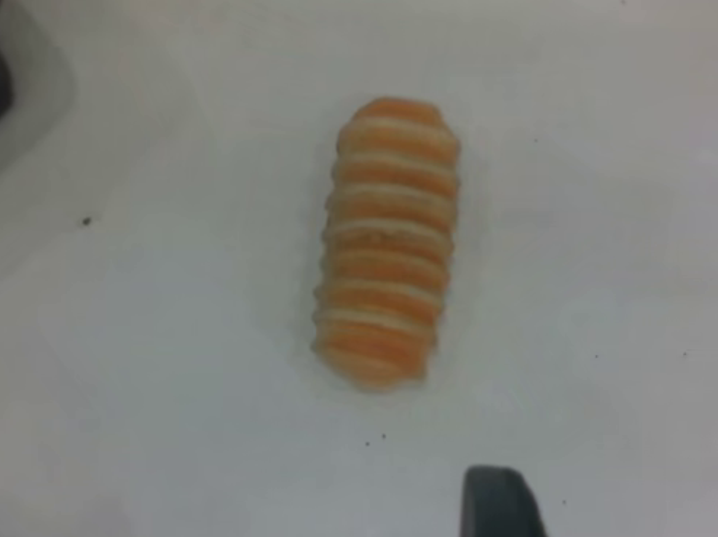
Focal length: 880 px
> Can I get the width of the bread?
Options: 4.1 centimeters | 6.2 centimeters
6.2 centimeters
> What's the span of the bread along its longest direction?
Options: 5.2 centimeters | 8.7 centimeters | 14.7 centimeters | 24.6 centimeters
14.7 centimeters
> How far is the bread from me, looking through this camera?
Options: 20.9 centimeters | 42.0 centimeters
42.0 centimeters
